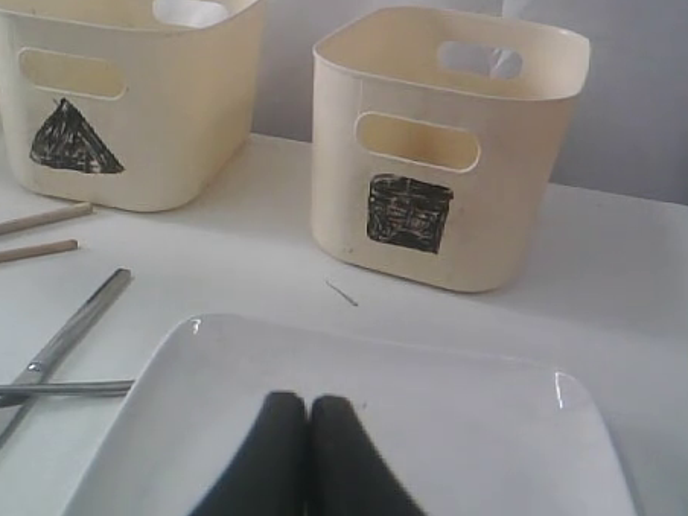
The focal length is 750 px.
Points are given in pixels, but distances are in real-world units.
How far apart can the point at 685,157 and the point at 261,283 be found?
0.469 meters

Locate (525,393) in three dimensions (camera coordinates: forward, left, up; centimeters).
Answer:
(40.4, -9.6, -7.1)

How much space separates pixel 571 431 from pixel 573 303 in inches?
6.25

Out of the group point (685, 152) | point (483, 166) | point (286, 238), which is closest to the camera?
point (483, 166)

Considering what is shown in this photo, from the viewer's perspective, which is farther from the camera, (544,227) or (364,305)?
(544,227)

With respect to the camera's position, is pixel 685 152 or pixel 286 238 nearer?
pixel 286 238

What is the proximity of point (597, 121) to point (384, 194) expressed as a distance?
34.3 centimetres

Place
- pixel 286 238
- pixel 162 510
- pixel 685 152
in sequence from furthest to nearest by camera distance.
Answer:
pixel 685 152 > pixel 286 238 > pixel 162 510

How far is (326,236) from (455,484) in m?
0.232

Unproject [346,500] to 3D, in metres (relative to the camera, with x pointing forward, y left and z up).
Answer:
(0.085, 0.000, -0.027)

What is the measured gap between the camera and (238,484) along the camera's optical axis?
86 mm

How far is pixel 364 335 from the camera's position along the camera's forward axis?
46.7 centimetres

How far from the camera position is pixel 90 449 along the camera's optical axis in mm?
366

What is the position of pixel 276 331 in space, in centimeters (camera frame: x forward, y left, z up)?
(42.6, 3.9, -4.2)

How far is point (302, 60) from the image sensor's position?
0.775 metres

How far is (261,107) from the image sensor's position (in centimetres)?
80.8

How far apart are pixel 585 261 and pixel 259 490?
0.538m

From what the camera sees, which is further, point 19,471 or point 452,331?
point 452,331

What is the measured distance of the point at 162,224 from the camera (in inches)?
22.80

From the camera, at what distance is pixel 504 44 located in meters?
0.650

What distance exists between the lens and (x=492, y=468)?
37.4cm

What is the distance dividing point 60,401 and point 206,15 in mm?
490

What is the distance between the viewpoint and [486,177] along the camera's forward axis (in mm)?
470
